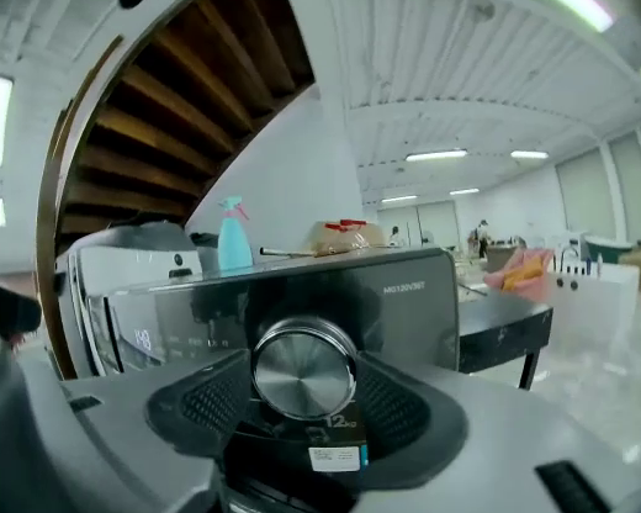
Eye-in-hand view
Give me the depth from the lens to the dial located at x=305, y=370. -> 8.7 cm
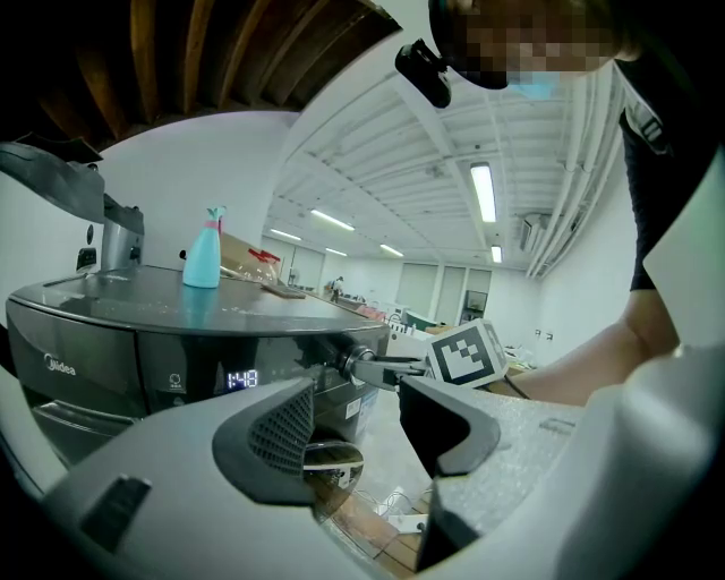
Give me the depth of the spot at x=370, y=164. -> 214.9 cm
